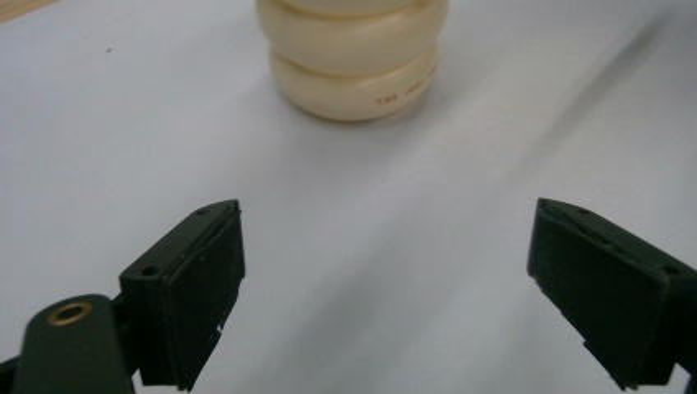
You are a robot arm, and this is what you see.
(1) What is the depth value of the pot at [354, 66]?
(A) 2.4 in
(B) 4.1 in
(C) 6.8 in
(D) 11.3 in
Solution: C
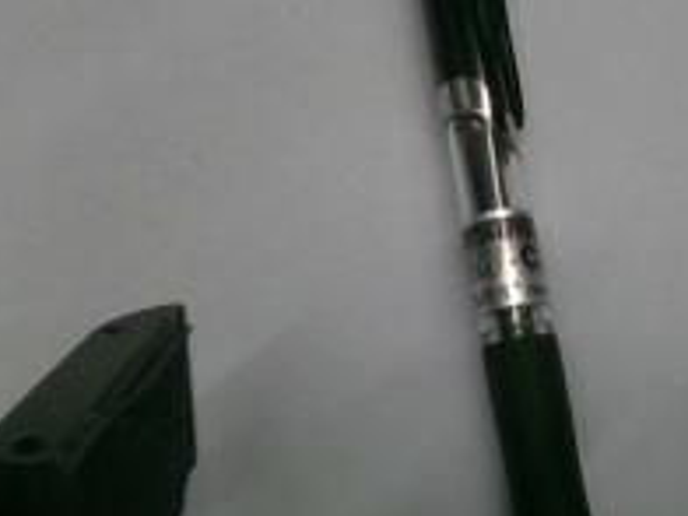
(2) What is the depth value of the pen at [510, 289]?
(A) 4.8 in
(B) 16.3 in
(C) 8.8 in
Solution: A
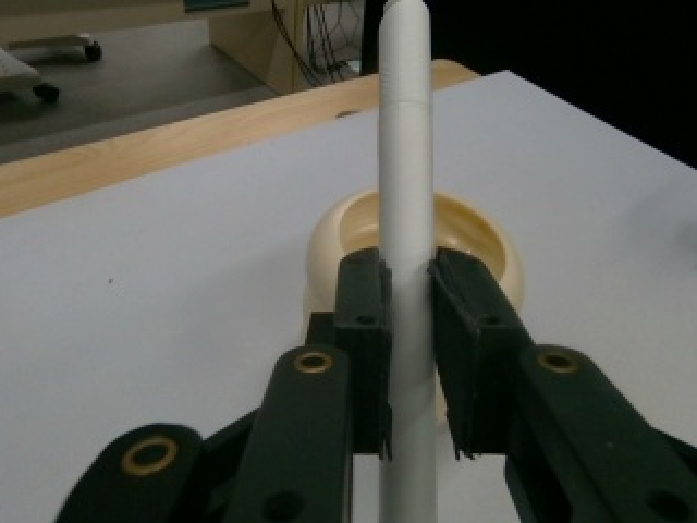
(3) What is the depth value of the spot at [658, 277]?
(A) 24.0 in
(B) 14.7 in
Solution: B
